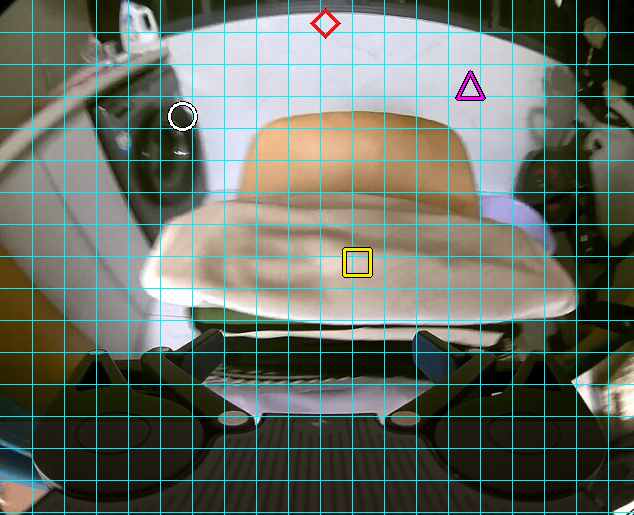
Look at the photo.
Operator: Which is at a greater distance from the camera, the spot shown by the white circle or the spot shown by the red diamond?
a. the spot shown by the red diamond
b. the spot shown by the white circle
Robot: b.
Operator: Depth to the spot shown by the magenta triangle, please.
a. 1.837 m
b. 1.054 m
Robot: b.
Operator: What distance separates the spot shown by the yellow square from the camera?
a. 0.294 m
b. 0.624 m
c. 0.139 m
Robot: a.
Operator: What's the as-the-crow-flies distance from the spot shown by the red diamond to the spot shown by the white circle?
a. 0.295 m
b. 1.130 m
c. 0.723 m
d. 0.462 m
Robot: c.
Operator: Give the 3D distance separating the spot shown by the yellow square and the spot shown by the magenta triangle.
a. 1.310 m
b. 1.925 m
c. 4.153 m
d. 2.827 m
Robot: a.
